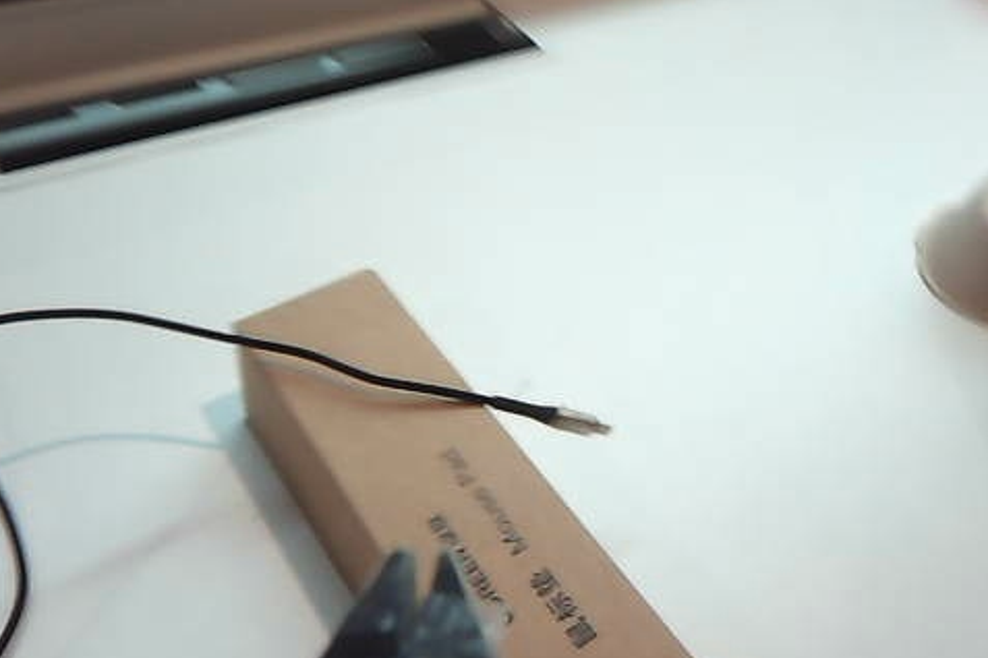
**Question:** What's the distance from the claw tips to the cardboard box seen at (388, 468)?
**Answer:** 259 mm

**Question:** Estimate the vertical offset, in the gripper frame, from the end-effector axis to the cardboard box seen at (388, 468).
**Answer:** down: 170 mm

